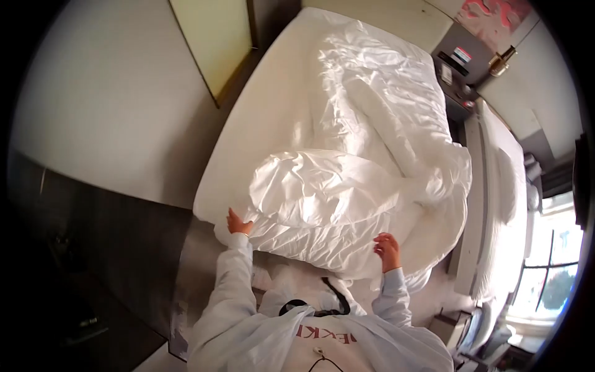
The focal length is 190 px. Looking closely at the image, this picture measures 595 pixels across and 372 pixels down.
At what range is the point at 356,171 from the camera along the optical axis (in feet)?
2.513

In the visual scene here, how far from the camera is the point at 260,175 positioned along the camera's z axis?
0.678m

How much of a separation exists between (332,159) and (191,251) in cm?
119.5

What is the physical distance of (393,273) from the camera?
407 mm

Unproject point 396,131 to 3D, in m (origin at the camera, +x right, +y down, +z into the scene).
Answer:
(0.489, -0.254, 0.841)

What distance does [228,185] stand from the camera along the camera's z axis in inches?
30.19

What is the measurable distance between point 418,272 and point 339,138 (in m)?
0.690

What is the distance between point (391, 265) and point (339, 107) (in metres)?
0.665

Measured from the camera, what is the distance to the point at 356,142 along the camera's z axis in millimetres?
778

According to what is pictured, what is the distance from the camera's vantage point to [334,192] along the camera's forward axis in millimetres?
721

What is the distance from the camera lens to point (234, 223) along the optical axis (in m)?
0.625

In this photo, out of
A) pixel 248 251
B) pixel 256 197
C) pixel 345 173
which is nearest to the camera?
pixel 248 251

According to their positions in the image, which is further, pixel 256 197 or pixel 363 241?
pixel 363 241

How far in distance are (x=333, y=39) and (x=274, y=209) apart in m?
1.103

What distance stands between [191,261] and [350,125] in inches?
54.75

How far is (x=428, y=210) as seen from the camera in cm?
71.7

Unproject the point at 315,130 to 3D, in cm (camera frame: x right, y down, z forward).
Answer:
(7.5, -22.8, 80.4)

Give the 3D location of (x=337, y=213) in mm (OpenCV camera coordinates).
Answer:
(150, 120, 712)

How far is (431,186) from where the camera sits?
26.96 inches

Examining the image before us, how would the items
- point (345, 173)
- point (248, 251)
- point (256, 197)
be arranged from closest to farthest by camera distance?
point (248, 251) → point (256, 197) → point (345, 173)

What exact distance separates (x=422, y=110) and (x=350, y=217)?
828 millimetres

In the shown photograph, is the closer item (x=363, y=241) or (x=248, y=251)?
(x=248, y=251)
